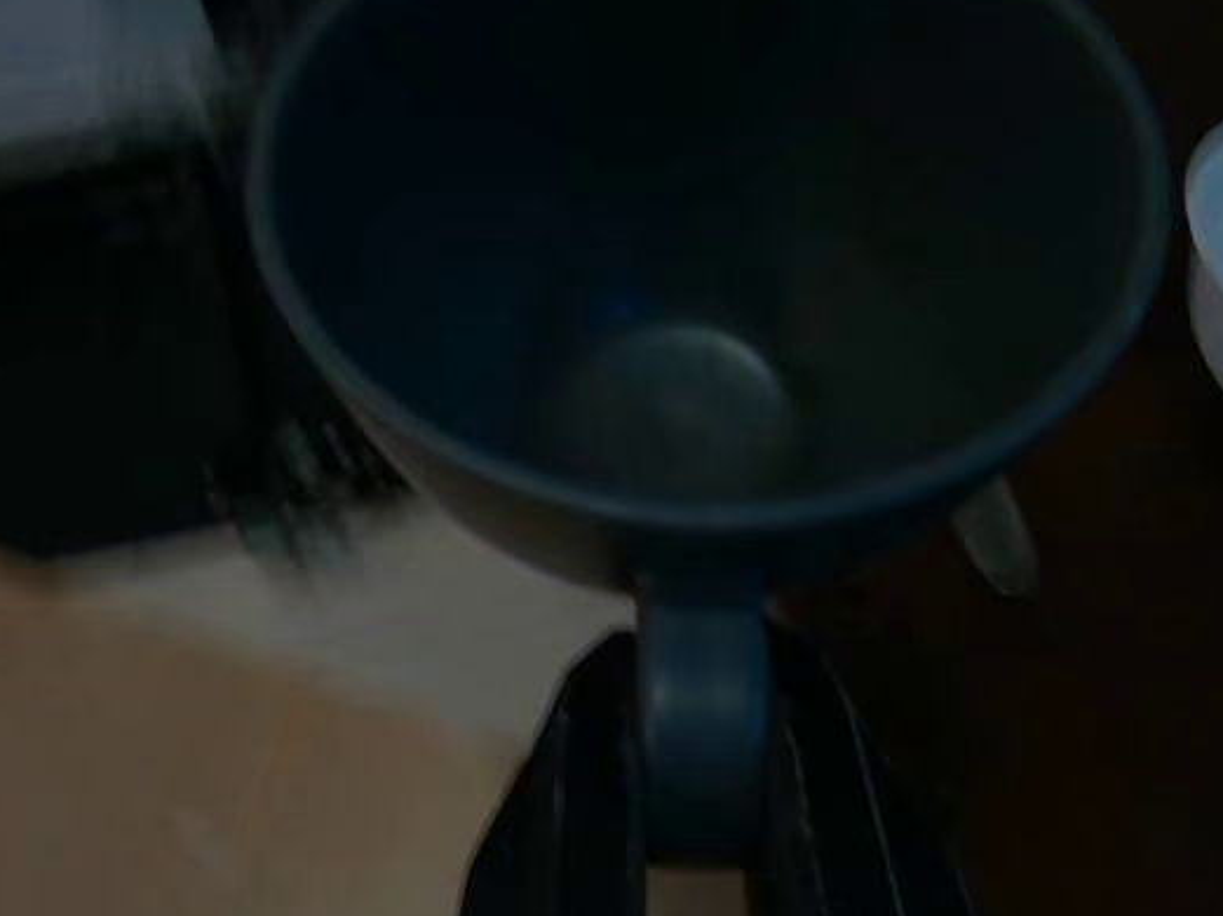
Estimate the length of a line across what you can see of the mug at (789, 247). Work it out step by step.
Actual span: about 7.8 cm
Endpoints: (432, 497), (1102, 29)
Span in the image = sqrt((1102 - 432)^2 + (497 - 29)^2) = 817 px
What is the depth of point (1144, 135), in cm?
8.8
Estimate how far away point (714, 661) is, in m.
0.083
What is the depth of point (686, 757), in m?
0.081
